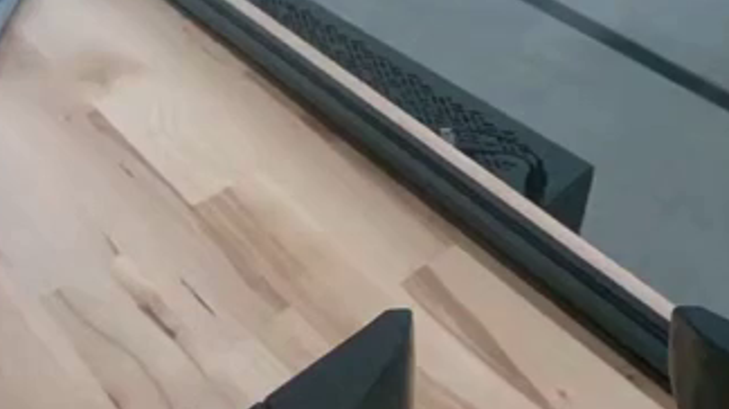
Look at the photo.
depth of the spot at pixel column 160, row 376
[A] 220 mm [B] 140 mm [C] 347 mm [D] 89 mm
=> [C] 347 mm
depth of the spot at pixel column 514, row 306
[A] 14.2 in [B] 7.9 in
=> [A] 14.2 in
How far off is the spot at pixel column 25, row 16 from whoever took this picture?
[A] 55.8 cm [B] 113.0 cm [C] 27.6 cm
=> [A] 55.8 cm
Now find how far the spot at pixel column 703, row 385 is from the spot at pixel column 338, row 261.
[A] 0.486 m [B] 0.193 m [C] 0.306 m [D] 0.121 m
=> [C] 0.306 m
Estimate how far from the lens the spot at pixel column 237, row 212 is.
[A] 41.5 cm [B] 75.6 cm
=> [A] 41.5 cm
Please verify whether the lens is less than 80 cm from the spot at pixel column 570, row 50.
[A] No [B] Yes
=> [A] No
